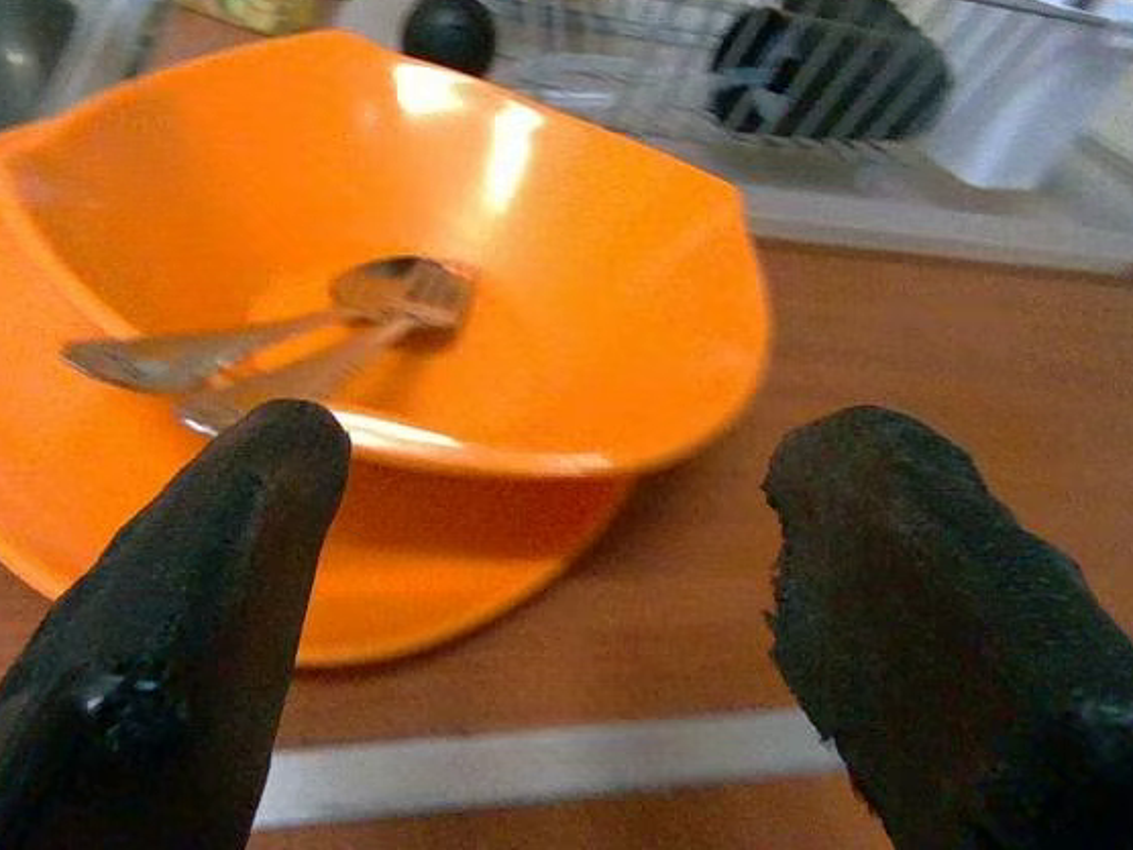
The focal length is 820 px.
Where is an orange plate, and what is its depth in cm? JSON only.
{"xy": [557, 372], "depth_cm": 25.8}
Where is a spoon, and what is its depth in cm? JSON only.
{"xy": [166, 361], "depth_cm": 14.5}
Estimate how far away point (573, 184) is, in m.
0.28
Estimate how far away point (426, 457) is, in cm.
15.2
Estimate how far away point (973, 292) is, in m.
0.40
